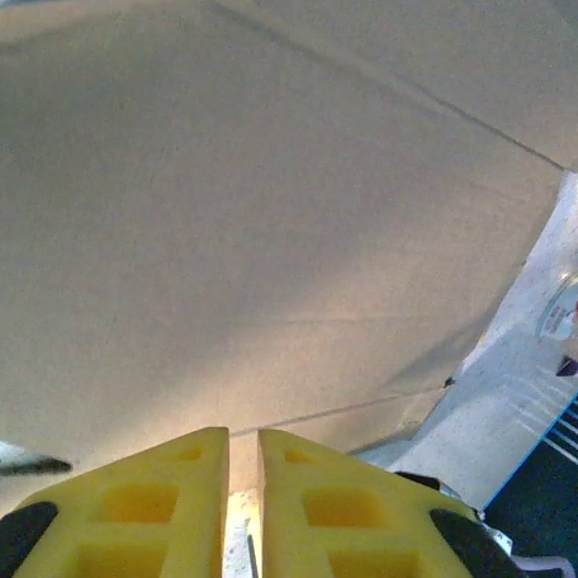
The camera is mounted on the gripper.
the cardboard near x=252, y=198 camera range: 17.7 cm
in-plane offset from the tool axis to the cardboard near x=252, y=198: right: 0.2 cm, up: 1.6 cm
